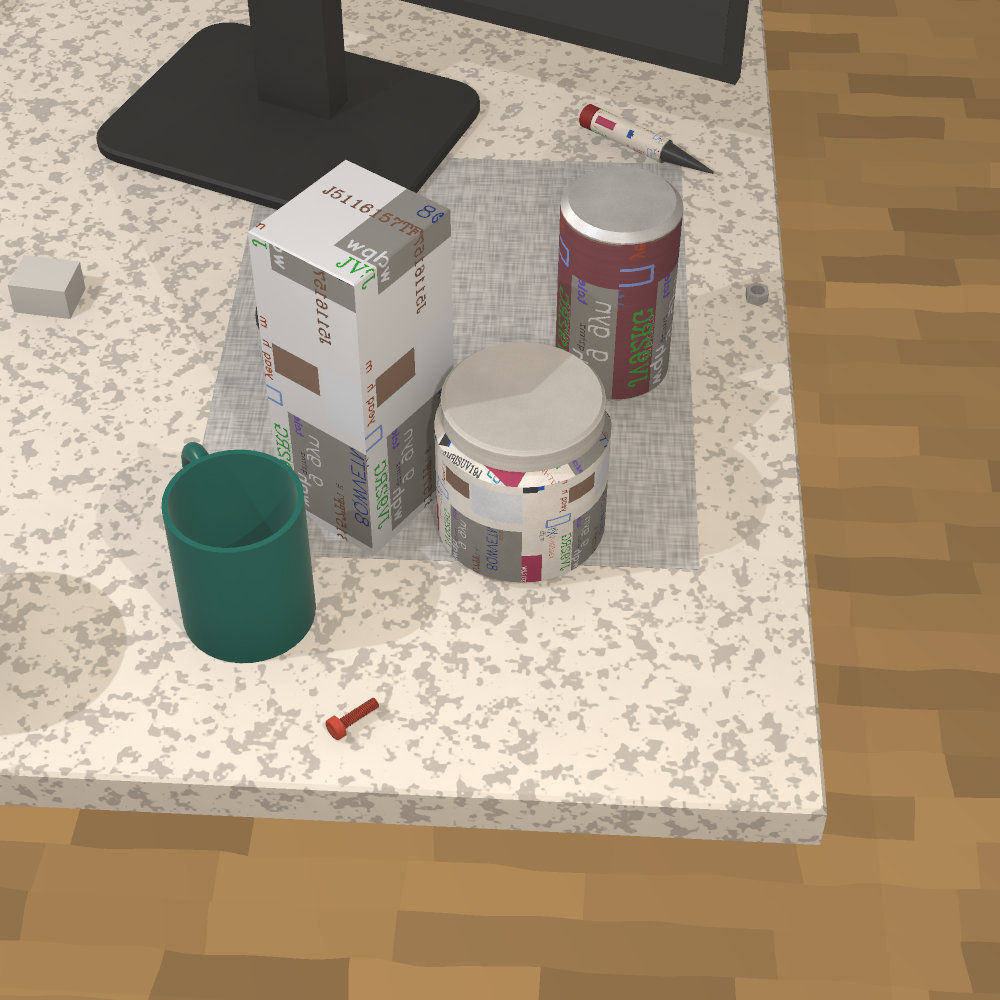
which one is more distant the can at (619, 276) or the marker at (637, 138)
The marker

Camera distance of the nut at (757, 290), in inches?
About 43.7 inches

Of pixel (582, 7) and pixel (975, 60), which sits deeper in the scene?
Pixel (975, 60)

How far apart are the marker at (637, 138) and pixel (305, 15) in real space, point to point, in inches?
About 9.0 inches

